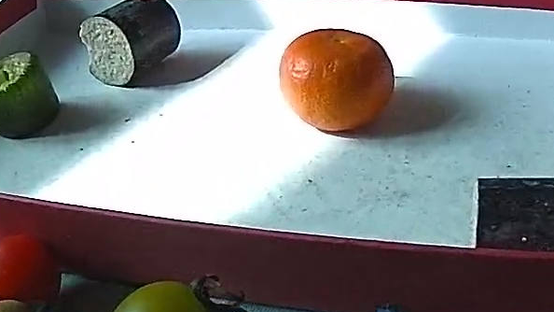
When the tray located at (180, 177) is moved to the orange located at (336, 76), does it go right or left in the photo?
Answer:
Right.
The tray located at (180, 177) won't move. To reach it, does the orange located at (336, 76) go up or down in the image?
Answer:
Down.
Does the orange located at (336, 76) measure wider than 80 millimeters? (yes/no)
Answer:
No.
